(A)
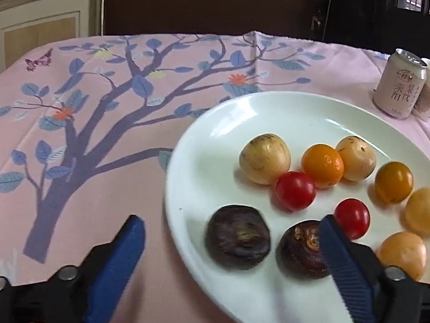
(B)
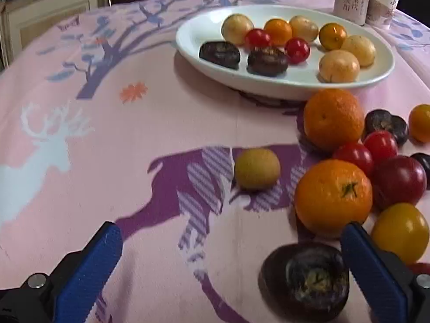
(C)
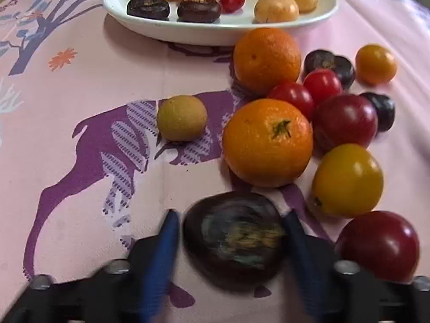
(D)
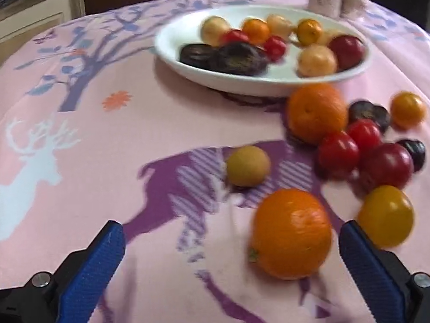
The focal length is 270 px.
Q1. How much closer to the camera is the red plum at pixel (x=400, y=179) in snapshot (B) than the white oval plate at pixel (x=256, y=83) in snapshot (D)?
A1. 6.9 centimetres

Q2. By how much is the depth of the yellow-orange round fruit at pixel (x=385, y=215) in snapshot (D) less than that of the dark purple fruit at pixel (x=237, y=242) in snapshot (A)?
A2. 2.6 centimetres

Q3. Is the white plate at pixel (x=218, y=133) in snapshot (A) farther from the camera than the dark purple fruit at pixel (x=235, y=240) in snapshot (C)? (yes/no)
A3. Yes

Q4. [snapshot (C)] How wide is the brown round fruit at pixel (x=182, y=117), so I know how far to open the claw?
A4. 2.9 centimetres

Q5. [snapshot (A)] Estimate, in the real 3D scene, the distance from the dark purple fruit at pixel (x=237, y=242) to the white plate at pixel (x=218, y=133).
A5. 10.8 centimetres

